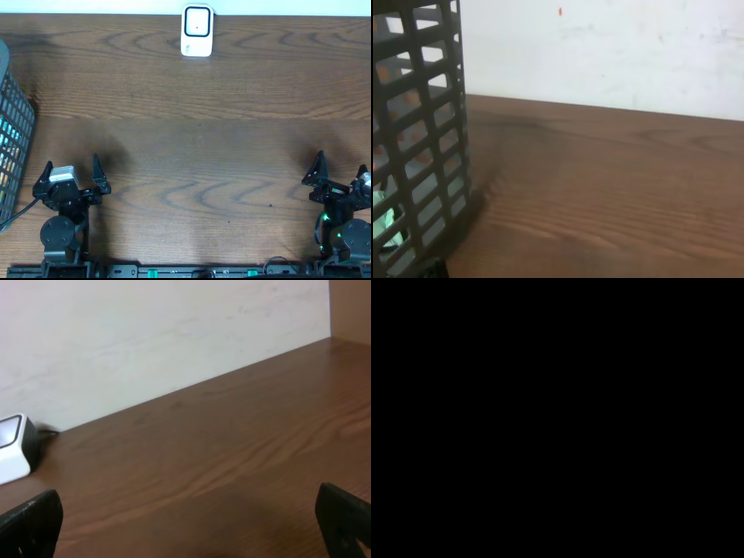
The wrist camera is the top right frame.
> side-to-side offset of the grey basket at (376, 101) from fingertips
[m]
0.124 m left
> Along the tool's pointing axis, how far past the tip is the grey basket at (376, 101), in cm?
About 10.3 cm
